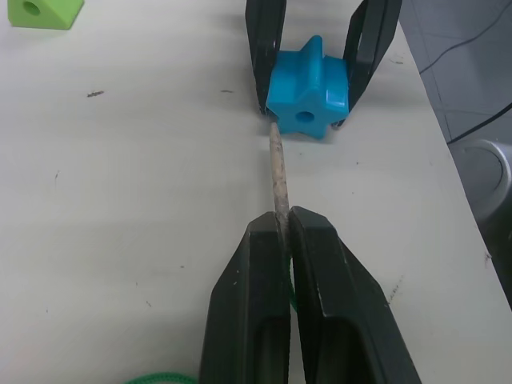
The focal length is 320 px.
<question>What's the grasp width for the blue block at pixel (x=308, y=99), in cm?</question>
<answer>3.3 centimetres</answer>
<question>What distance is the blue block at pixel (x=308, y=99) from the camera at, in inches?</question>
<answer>5.0 inches</answer>
